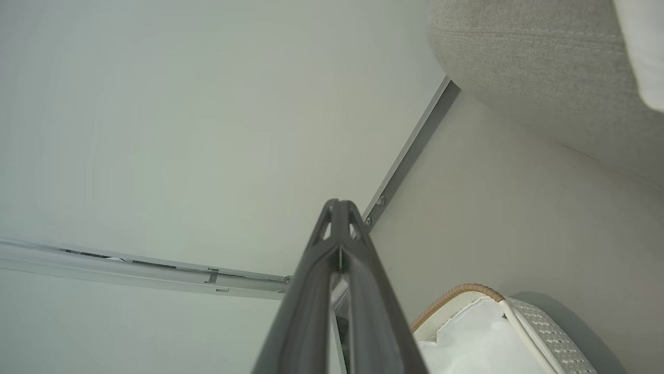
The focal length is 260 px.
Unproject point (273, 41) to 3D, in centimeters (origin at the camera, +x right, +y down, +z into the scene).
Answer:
(-12.5, -30.8, 54.2)

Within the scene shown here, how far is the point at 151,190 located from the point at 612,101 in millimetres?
841

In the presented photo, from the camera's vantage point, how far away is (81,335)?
538mm

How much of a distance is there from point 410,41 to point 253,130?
1.410ft

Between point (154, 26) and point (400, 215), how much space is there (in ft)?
2.51

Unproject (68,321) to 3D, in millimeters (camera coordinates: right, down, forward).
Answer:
(-604, 312, 548)

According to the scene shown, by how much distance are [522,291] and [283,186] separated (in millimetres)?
589

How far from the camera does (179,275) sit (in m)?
0.80

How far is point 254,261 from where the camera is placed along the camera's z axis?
2.886 feet

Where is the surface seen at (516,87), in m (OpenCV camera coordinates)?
(0.173, -0.091, 0.233)

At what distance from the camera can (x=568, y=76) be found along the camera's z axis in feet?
0.56

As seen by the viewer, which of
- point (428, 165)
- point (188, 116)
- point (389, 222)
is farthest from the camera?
point (389, 222)

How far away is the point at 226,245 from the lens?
2.688 feet

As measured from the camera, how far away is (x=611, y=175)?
0.36 meters

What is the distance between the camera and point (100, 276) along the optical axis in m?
0.67

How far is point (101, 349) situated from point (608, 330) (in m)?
0.92

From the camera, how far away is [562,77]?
177mm

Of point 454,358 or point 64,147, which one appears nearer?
point 454,358

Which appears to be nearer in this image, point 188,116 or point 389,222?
point 188,116

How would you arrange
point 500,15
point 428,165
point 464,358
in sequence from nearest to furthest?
point 500,15 < point 464,358 < point 428,165

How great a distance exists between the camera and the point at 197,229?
2.511 ft

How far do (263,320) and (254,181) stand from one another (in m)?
0.41

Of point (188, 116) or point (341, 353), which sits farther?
point (341, 353)
